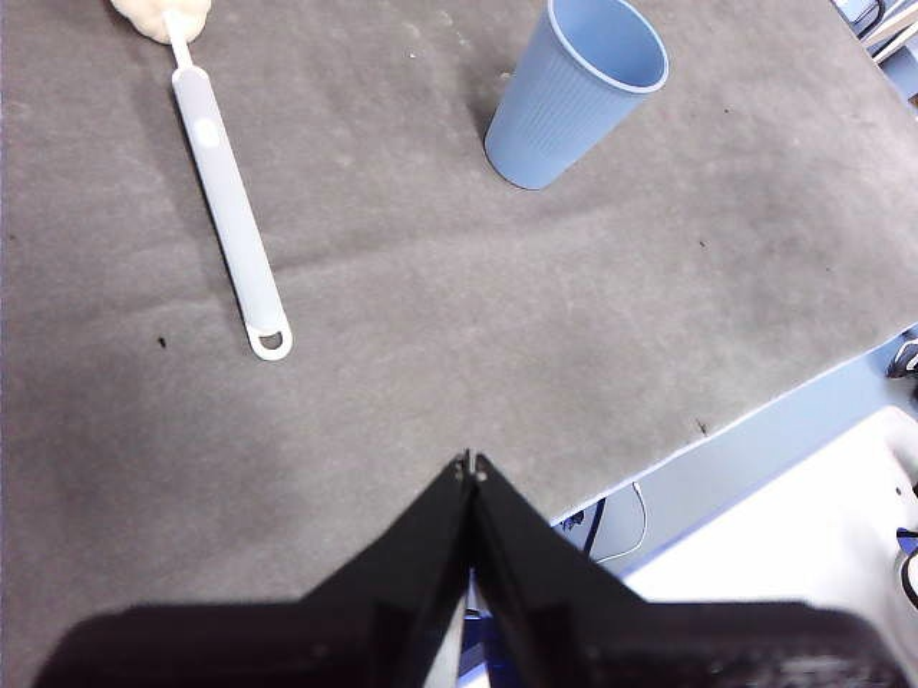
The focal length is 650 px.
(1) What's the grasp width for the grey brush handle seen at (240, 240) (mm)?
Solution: roughly 18 millimeters
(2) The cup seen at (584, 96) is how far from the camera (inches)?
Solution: roughly 14.6 inches
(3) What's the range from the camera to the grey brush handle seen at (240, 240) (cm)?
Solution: roughly 31.9 centimeters
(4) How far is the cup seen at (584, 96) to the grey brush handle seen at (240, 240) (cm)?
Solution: roughly 20.5 centimeters
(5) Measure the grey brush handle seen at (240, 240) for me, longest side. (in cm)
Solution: roughly 16.4 centimeters
